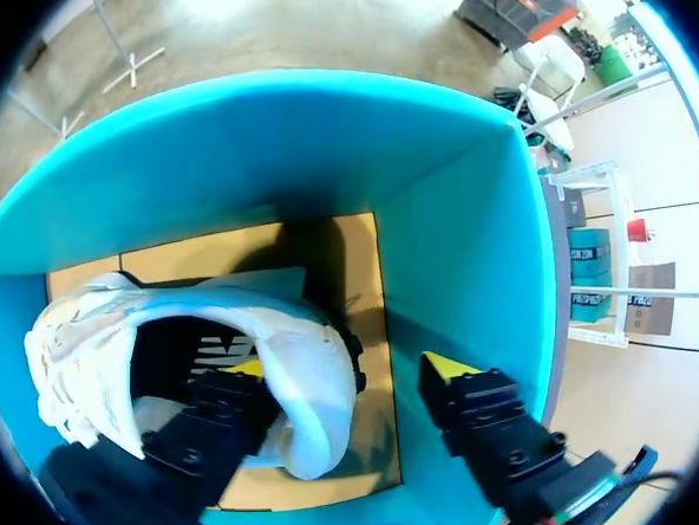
Point <420, 54> is at a depth of 114.9cm.
The real-world distance between point <420, 54> and point <170, 187> is approximately 178.7cm.
Point <234, 232> sits 16.1cm from the camera.
From the viewpoint of this photo, point <522, 304> is 6.6cm away.
The actual distance between point <380, 156> and point <266, 101> is close to 4.8cm.
The distance separating point <522, 304> and point <424, 79> is roughly 158.2cm.
Out of point <170, 187> and point <266, 101>, closest to the camera is point <266, 101>.
The distance from the camera to point <424, 79> is 113.6cm.
